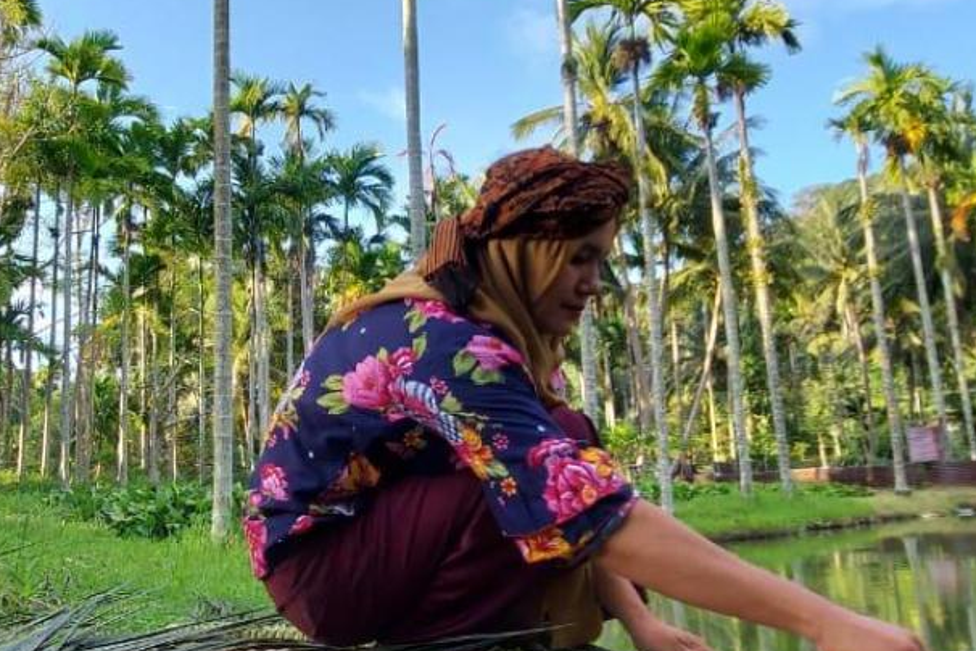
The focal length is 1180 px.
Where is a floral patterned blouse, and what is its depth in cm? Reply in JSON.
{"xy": [427, 427], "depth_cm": 129.3}
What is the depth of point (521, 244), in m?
1.337
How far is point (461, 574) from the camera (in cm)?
133.9
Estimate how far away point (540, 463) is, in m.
1.108
